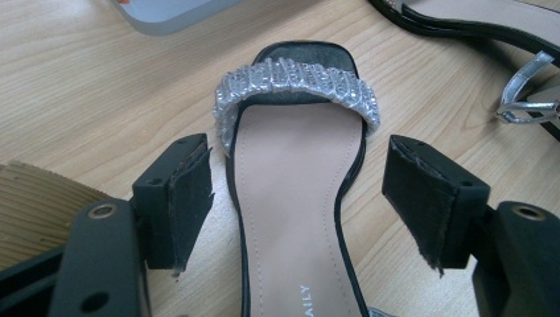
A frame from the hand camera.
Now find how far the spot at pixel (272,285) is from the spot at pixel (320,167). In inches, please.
They're about 2.8 in apart.
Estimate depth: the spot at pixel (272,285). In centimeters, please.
It's about 12.0 cm away.
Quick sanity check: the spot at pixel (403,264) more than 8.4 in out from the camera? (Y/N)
N
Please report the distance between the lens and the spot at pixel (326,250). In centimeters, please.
13.0 cm, roughly.
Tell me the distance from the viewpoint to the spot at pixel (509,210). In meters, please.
0.067 m from the camera.
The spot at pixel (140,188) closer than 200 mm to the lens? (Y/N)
Y
